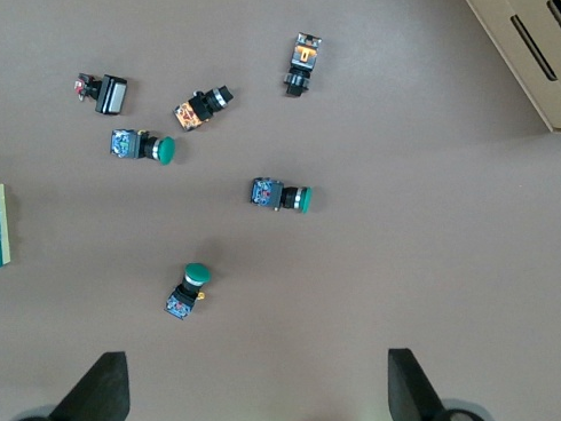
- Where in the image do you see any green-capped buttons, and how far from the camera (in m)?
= 282,197, 0.603 metres
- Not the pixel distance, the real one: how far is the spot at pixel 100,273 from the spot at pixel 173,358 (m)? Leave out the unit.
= 0.172
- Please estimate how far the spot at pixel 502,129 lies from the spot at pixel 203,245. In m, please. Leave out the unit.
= 0.444
